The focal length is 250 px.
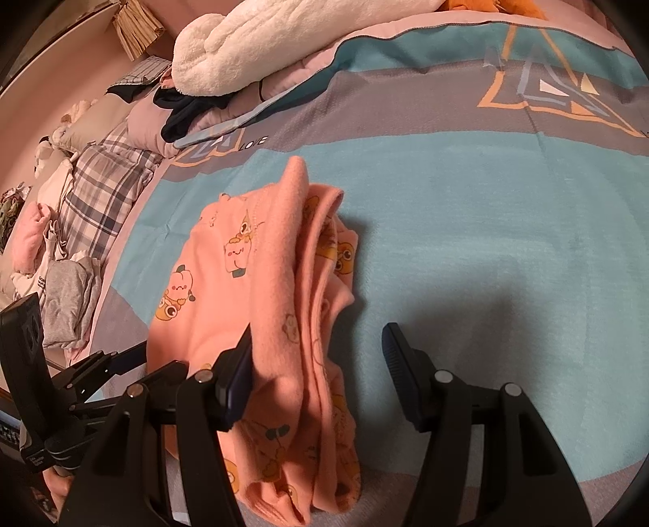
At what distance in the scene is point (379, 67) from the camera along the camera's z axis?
0.247m

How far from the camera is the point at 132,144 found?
560mm

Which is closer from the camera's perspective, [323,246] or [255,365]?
[255,365]

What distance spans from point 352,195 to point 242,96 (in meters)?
0.391

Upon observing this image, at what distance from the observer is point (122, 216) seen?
1.742 ft

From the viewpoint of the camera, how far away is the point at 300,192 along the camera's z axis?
10.2 cm

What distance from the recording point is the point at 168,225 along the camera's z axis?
1.055ft

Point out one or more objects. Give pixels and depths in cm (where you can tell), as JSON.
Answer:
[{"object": "plaid cloth", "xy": [101, 190]}, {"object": "garment", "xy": [283, 307], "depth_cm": 9.3}]

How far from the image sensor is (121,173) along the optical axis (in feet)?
1.737

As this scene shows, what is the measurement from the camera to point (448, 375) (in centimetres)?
7.2

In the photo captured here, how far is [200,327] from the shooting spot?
5.80 inches

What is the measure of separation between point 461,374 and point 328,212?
0.341 ft

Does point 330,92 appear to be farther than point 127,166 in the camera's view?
No

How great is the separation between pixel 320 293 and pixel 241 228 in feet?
0.293

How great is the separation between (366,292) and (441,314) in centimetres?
4.5

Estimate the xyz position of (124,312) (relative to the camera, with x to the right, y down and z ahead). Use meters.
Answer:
(-0.300, 0.068, 0.278)

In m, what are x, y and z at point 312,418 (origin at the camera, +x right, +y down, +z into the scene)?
(-0.005, 0.062, 0.089)

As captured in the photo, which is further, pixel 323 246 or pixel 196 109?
pixel 196 109
